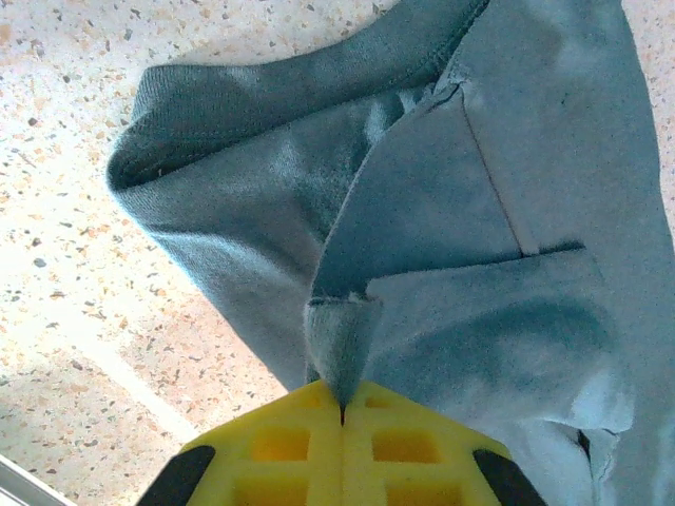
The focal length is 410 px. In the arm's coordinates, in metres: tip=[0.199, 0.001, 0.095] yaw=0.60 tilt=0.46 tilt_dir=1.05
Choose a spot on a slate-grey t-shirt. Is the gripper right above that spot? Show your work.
Slate-grey t-shirt: at (475, 212)
Where the gripper would land: (263, 287)
Gap right in the image ≈ 0.102 m
Gap up in the image ≈ 0.023 m
Image right, in the arm's axes = (cos(yaw), sin(yaw)) = (cos(0.60), sin(0.60)) = (0.825, 0.565)
Image up, in the arm's axes = (-sin(yaw), cos(yaw)) = (-0.565, 0.825)
Move = gap right × image right + gap up × image up = 0.102 × (0.825, 0.565) + 0.023 × (-0.565, 0.825) = (0.071, 0.077) m
New position = tip + move = (0.199, 0.001) + (0.071, 0.077) = (0.270, 0.078) m
Length of the move = √(0.071² + 0.077²) = 0.105 m
Lined up (within 0.02 m)? 0.105 ≥ 0.02, so no
